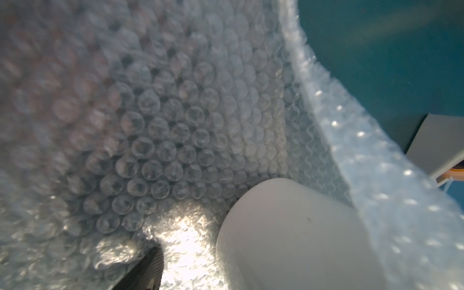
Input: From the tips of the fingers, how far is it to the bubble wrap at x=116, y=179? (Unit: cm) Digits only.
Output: 6.8
